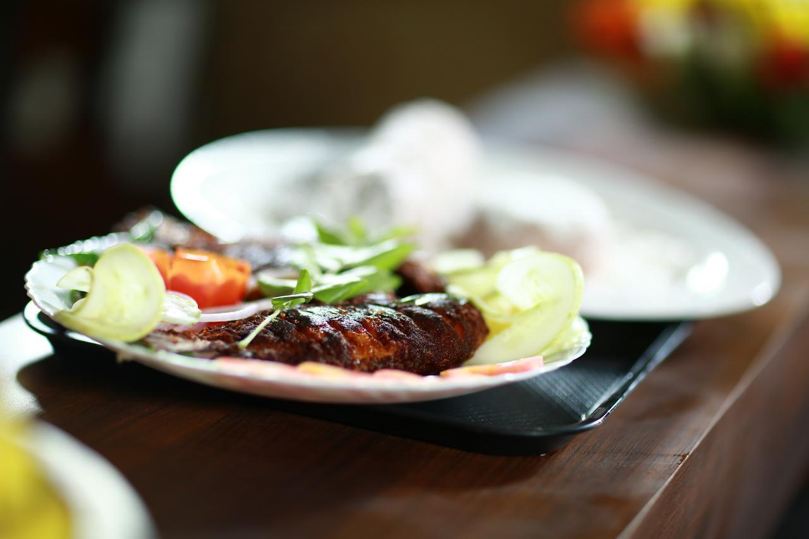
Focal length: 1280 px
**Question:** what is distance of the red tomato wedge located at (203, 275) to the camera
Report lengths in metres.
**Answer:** It's roughly 0.537 metres from the lens.

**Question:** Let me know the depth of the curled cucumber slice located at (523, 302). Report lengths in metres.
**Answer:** I'd say 0.557 metres.

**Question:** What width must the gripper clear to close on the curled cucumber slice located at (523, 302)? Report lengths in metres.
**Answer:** My estimate is 0.045 metres.

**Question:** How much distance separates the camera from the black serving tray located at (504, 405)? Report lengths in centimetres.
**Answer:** 54.1 centimetres, roughly.

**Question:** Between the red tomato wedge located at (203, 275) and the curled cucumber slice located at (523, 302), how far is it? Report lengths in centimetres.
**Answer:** That's roughly 13.8 centimetres.

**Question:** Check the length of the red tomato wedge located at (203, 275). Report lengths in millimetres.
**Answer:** Roughly 43 millimetres at its longest.

